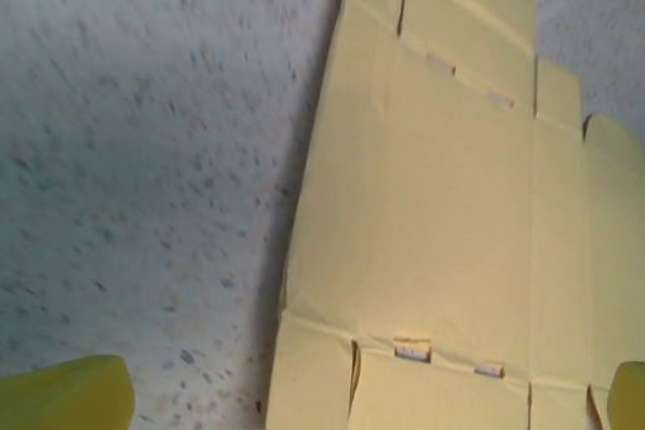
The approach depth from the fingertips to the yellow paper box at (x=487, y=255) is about 13.8 centimeters.
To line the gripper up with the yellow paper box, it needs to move 5.7 centimeters right.
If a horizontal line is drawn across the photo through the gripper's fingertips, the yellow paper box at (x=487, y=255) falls above it.
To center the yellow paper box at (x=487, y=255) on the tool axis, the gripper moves 5.7 centimeters right and 6.0 centimeters down.
